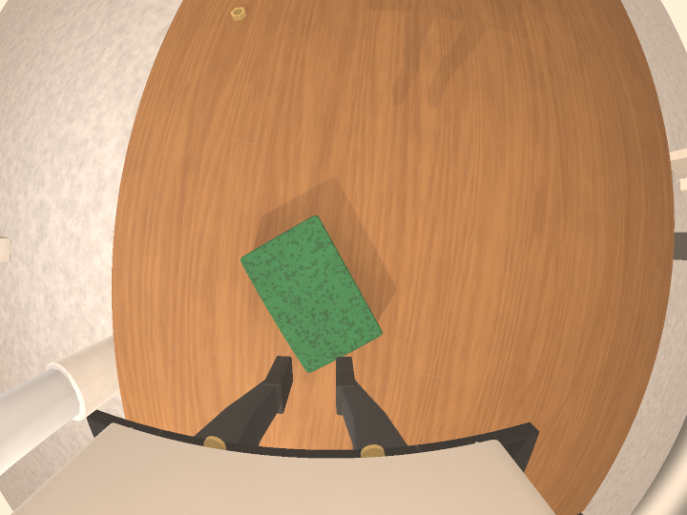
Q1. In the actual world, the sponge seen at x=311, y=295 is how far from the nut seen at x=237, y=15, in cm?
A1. ~32.3 cm.

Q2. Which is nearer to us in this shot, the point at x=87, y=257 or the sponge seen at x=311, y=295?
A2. The sponge seen at x=311, y=295.

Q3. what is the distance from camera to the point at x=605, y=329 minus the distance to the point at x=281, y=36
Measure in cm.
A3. ~3.9 cm.

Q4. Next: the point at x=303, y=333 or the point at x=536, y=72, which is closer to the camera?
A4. The point at x=303, y=333.

